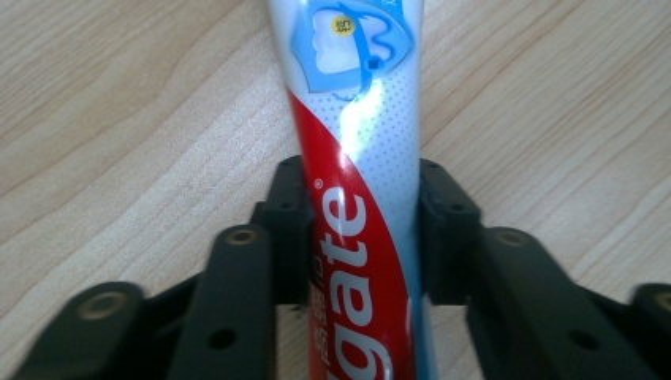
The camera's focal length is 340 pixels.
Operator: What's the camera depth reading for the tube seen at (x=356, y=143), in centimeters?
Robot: Roughly 7.9 centimetres.
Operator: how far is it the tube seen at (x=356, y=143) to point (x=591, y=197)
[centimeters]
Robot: Roughly 9.6 centimetres.
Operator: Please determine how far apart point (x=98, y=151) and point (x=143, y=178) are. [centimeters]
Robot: Roughly 1.7 centimetres.
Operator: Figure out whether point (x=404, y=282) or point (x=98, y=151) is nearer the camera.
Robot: Point (x=404, y=282).
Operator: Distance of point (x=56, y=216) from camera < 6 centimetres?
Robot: No.
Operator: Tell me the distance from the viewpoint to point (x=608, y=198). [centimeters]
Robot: Roughly 12.1 centimetres.
